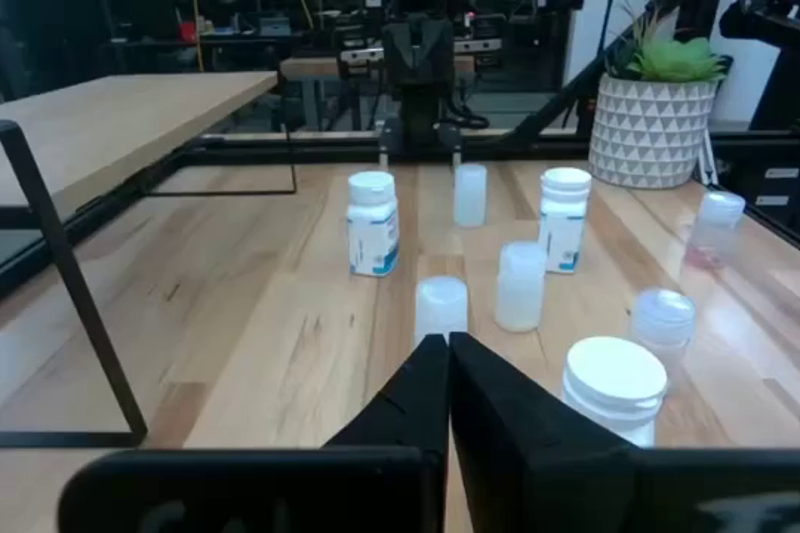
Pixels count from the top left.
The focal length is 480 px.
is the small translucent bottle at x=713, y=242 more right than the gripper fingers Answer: Yes.
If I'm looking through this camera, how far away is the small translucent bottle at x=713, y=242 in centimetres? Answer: 41.6
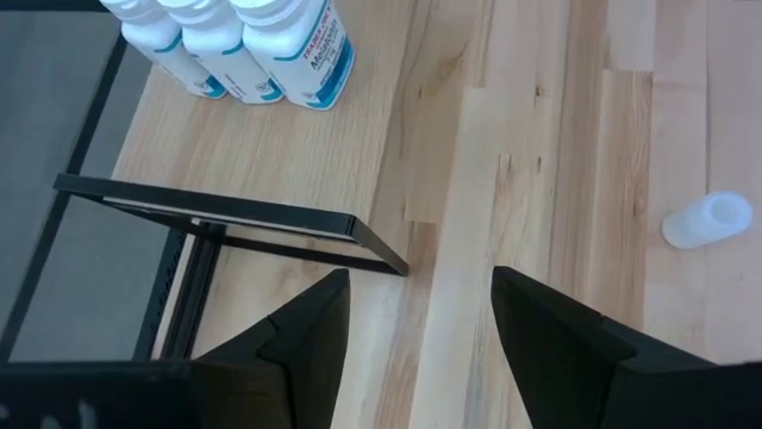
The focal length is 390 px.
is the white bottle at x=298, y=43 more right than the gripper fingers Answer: No.
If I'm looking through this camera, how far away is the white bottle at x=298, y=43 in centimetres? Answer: 19.8
